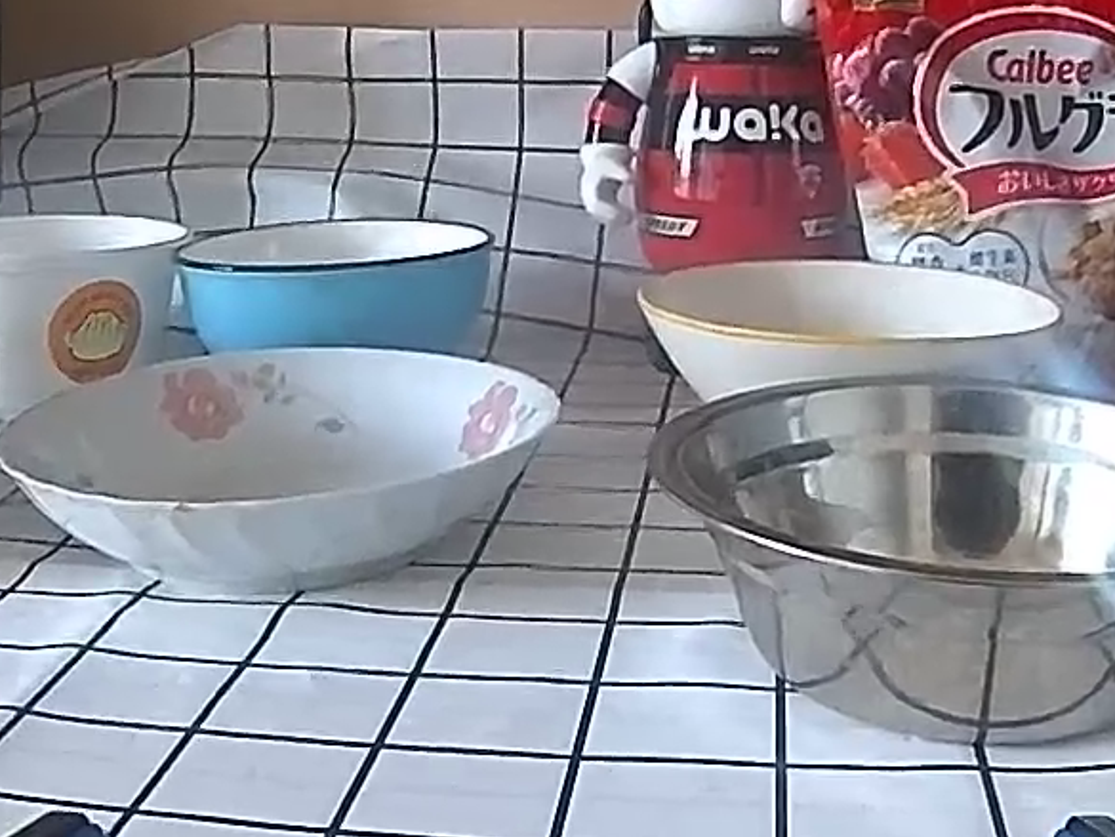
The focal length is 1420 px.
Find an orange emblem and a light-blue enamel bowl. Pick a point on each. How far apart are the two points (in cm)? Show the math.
Orange emblem: pixel (98, 328), depth ~ 58.0 cm
Light-blue enamel bowl: pixel (330, 283), depth ~ 54.4 cm
Gap across the image ~ 10.9 cm
Depth gap = 58.0 - 54.4 = 3.6 cm
Straight-line distance = sqrt(gap across the image**2 + depth gap**2) = sqrt(10.9**2 + 3.6**2) = 11.5 cm
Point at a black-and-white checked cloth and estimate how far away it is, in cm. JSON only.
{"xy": [473, 729], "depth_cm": 33.2}
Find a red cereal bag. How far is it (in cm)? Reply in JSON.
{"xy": [1016, 98], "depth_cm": 60.5}
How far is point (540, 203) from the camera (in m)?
0.74
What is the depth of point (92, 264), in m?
0.57
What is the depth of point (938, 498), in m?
0.39
